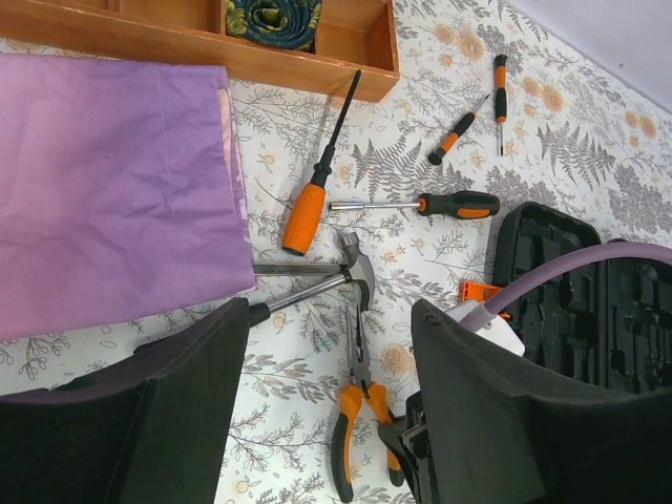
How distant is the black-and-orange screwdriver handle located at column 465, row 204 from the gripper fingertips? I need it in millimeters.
323 mm away.
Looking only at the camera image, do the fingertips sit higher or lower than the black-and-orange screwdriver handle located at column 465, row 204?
The fingertips are lower in the camera image.
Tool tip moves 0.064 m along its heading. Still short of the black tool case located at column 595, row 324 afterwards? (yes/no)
yes
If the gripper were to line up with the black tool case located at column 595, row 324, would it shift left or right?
Easy: right.
